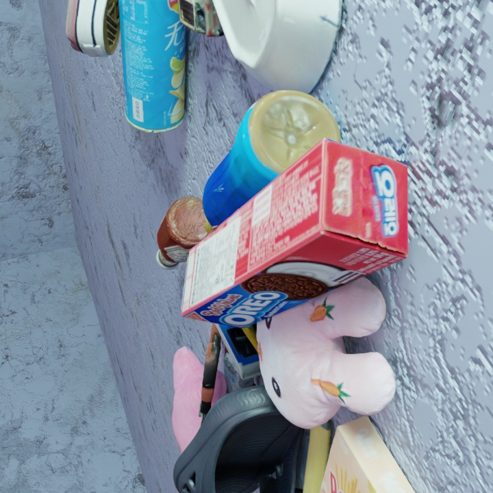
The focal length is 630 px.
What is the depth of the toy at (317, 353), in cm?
44.7
